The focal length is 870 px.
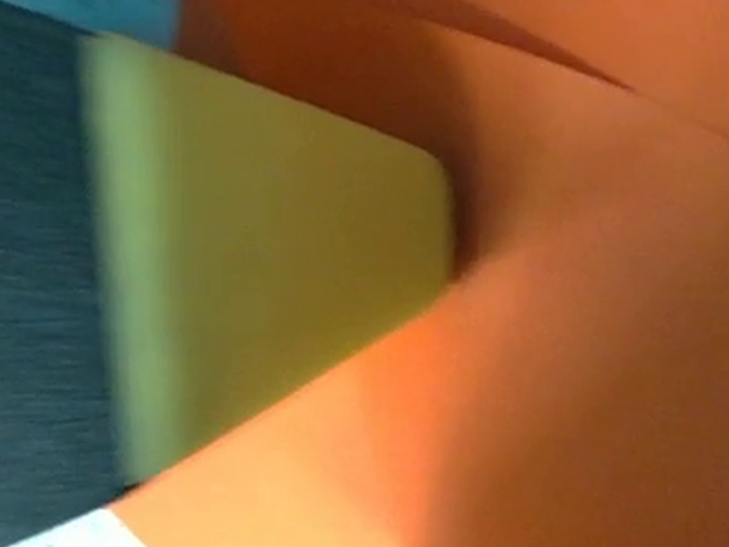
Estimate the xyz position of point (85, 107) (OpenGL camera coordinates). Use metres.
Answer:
(-0.021, 0.012, -0.063)

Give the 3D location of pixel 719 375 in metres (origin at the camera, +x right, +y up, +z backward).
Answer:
(0.032, -0.009, -0.079)

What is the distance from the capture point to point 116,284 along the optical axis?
65 mm

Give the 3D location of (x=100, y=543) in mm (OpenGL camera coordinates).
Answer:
(-49, -51, -156)

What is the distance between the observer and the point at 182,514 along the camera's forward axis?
0.14 m

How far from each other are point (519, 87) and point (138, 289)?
0.142ft

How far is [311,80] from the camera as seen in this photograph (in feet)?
0.34

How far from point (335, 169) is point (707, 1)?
0.110 feet

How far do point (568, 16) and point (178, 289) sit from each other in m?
0.04

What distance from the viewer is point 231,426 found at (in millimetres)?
71

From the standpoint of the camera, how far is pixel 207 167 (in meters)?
0.07

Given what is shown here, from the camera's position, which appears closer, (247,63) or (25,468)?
(25,468)

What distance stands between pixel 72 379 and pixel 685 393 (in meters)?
0.06

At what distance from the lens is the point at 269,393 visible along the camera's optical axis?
2.89 inches

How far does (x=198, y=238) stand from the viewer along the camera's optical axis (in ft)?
0.22

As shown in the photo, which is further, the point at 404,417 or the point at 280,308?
the point at 404,417

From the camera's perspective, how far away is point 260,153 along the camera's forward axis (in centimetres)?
7.1

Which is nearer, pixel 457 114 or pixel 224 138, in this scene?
pixel 224 138

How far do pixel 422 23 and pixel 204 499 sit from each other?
0.08 m

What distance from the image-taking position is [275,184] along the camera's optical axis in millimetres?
72

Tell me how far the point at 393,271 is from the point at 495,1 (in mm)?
28
